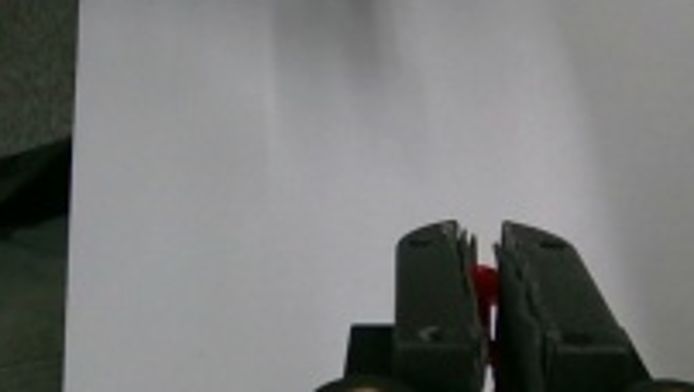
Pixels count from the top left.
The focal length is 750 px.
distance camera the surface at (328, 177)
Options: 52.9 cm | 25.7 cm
25.7 cm
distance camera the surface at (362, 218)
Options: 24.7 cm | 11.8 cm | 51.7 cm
24.7 cm
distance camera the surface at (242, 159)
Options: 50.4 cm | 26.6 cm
26.6 cm
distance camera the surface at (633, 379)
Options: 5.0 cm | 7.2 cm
7.2 cm
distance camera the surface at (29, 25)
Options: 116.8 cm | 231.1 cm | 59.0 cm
116.8 cm
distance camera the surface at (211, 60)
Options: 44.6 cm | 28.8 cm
28.8 cm
